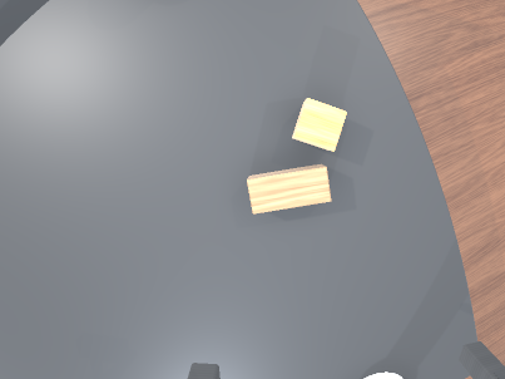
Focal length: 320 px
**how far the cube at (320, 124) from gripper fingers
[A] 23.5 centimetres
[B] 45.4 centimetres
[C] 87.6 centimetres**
[A] 23.5 centimetres

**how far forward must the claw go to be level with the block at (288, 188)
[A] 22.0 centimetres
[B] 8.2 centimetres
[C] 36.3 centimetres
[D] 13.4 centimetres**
[A] 22.0 centimetres

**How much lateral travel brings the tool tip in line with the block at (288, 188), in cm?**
left by 0.5 centimetres

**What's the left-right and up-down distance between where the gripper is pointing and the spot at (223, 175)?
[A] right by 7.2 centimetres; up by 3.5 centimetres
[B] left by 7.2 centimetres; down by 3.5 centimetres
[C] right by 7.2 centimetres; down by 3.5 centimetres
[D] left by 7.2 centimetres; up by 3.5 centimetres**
[D] left by 7.2 centimetres; up by 3.5 centimetres

